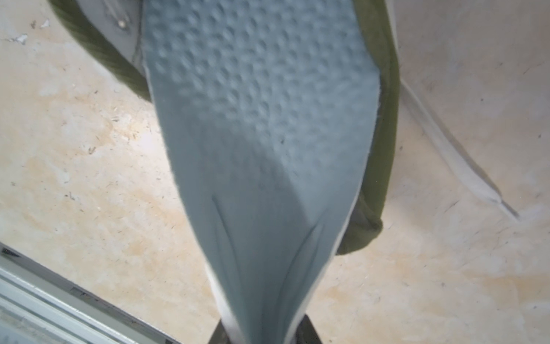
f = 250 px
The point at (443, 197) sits 174mm from the camera.
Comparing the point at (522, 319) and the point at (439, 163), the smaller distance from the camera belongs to the point at (439, 163).
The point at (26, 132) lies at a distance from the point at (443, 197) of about 316mm.
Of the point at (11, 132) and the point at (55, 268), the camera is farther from the point at (55, 268).
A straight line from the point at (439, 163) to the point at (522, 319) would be 151mm long.
